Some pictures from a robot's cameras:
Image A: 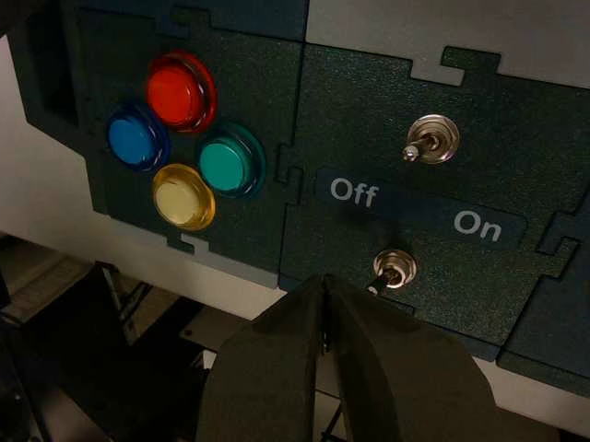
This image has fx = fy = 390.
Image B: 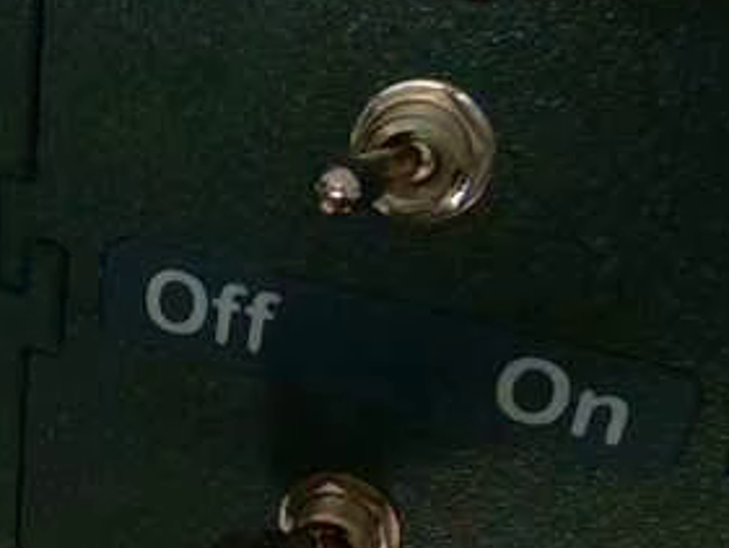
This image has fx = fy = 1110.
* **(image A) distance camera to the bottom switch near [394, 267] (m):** 0.158
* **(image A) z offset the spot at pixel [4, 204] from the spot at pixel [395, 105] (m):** 0.255
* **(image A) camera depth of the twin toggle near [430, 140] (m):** 0.132
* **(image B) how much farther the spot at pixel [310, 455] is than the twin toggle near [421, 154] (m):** 0.022
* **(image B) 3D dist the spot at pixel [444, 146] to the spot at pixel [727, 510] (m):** 0.058
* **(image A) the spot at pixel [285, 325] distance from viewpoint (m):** 0.095
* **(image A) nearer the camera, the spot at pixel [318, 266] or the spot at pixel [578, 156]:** spot at pixel [578, 156]
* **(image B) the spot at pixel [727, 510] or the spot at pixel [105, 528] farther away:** spot at pixel [105, 528]
